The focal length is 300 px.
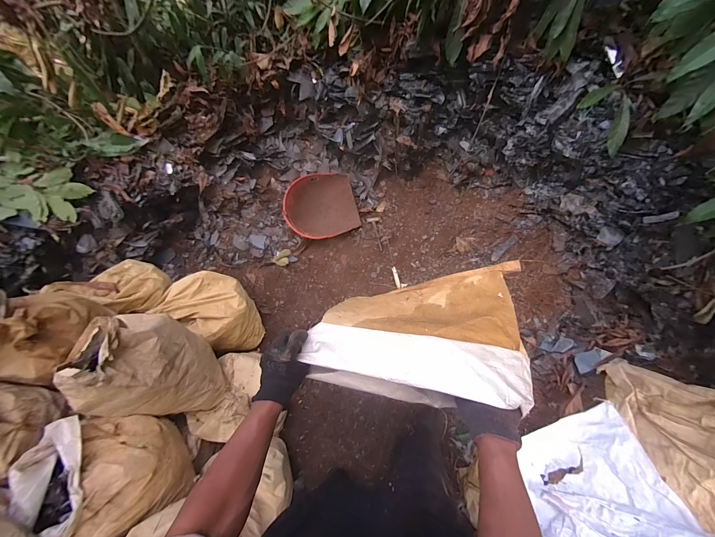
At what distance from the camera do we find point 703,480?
85.0 centimetres

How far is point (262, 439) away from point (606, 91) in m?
1.52

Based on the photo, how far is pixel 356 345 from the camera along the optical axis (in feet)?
1.87

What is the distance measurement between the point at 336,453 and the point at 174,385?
72.0cm

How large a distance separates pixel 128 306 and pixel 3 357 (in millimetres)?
427

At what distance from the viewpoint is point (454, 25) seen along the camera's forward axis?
46.95 inches

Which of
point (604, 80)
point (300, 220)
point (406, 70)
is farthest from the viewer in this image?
point (300, 220)

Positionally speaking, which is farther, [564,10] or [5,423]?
[564,10]

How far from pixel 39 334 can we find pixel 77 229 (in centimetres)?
80.5

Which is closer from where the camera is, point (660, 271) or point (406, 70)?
point (660, 271)

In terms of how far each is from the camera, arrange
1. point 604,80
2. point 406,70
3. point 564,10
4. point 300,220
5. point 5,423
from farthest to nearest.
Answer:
1. point 300,220
2. point 406,70
3. point 604,80
4. point 564,10
5. point 5,423

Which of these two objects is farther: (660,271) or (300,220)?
(300,220)

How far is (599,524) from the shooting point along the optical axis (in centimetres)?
90.0

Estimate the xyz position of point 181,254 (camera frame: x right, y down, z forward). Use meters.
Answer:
(-1.017, -0.077, 1.746)

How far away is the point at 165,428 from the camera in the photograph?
3.065ft

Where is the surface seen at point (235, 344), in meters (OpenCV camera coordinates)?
(-0.552, 0.341, 1.358)

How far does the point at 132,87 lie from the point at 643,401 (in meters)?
2.83

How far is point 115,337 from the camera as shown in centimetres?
78.3

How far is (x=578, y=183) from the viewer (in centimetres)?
130.1

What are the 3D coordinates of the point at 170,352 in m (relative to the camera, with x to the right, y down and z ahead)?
(-0.564, 0.255, 0.909)

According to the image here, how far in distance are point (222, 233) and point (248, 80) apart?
2.964 ft

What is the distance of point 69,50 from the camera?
1.29 meters

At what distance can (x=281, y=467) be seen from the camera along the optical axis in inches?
41.15
